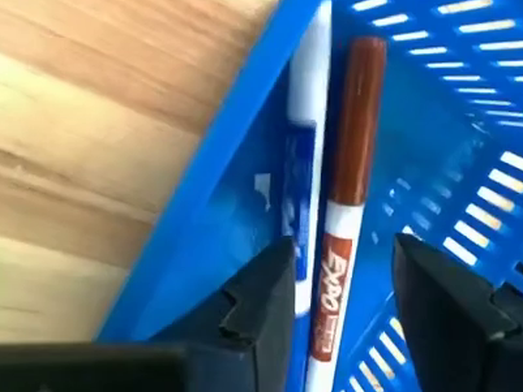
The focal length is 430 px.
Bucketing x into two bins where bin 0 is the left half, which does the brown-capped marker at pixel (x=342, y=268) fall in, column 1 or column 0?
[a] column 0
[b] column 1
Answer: [b] column 1
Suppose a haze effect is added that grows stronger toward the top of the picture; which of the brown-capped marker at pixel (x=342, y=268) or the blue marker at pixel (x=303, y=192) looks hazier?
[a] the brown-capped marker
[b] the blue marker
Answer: [b] the blue marker
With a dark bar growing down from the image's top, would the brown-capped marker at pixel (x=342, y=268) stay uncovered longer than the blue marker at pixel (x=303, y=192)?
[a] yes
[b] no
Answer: [a] yes
